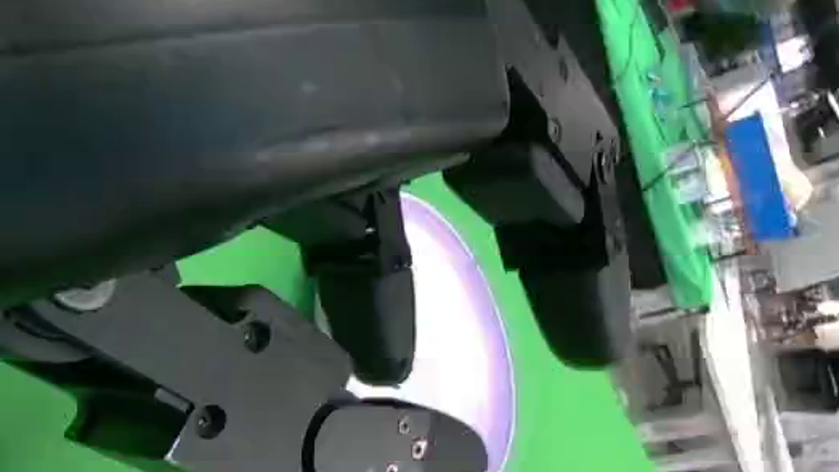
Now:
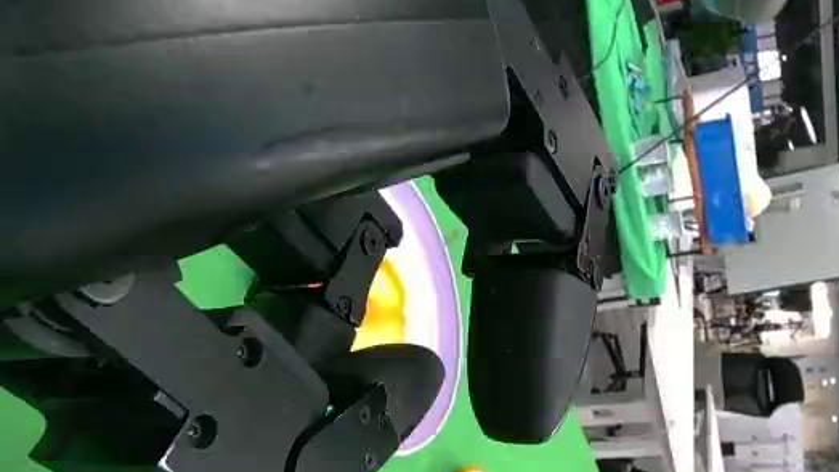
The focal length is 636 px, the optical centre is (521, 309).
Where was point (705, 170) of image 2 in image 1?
[739, 169]
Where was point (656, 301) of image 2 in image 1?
[706, 308]
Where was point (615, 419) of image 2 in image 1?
[675, 434]
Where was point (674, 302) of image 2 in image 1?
[723, 307]
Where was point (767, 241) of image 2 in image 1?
[812, 233]
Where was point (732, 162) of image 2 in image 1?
[766, 158]
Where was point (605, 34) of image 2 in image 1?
[621, 47]
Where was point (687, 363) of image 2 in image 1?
[743, 366]
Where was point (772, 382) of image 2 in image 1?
[834, 377]
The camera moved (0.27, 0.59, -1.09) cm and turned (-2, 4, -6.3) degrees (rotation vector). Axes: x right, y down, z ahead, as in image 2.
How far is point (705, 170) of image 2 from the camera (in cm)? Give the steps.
Same point in image 1: (739, 169)
Lens distortion: small
Without the rotation = (739, 169) rotated by (2, -4, 6.3) degrees = (707, 171)
Disparity in x = 707 - 705 = 2 px, too small to triangulate
Depth ≈ 114.5 cm
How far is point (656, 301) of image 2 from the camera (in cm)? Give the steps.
Same point in image 1: (706, 308)
Lens distortion: small
Without the rotation = (706, 308) rotated by (2, -4, 6.3) degrees = (659, 304)
Disparity in x = 659 - 656 = 3 px, too small to triangulate
Depth ≈ 118.0 cm
